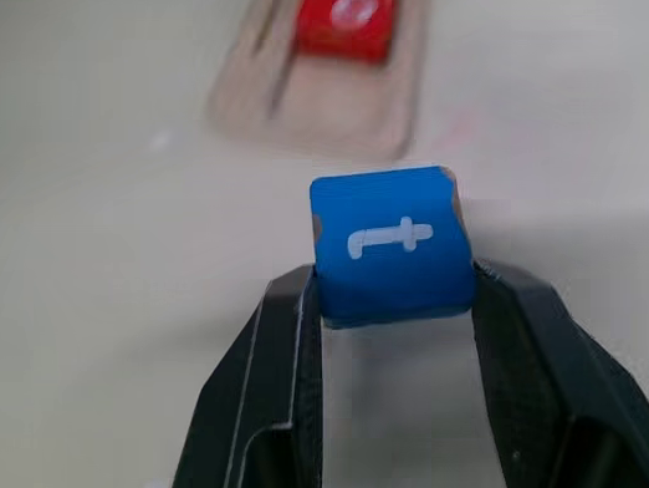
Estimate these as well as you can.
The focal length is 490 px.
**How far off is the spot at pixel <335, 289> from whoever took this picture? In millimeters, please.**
94

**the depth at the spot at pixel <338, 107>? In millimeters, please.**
154

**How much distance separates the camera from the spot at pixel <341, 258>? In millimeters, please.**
96

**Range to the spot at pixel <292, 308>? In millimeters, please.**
75

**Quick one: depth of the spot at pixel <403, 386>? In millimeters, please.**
97

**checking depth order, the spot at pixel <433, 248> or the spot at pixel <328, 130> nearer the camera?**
spot at pixel <433, 248>

